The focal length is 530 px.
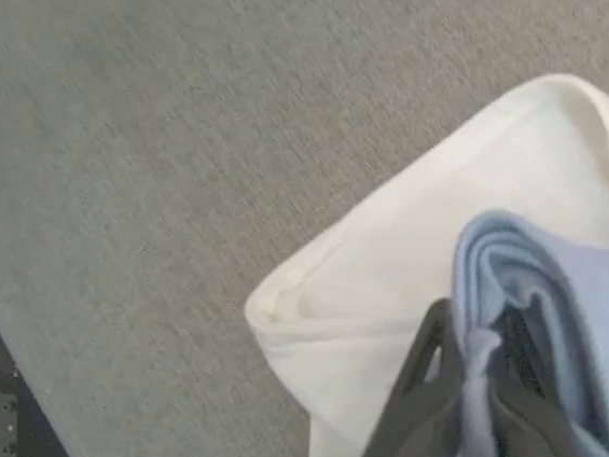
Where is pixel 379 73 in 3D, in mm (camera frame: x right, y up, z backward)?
(25, 52, -182)

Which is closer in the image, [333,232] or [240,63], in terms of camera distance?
[333,232]

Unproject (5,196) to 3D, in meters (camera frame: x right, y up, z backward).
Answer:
(-0.103, 0.011, -0.224)

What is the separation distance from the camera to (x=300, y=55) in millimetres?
193

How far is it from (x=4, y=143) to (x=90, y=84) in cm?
3.9

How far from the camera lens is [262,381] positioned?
0.17 meters

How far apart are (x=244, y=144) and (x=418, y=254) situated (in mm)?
72

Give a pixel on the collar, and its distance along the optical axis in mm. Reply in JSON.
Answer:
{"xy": [515, 191], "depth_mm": 155}

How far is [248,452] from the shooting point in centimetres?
16.9

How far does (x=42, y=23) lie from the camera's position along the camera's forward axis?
0.24 meters

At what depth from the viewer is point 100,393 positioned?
19.4 centimetres

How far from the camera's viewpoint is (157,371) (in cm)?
18.7

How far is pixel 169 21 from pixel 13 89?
0.214ft

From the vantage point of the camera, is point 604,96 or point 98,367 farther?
point 98,367

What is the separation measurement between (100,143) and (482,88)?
5.29 inches

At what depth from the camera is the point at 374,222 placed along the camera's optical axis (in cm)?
16.6

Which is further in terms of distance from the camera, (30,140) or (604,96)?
(30,140)

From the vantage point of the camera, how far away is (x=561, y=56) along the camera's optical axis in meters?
0.16
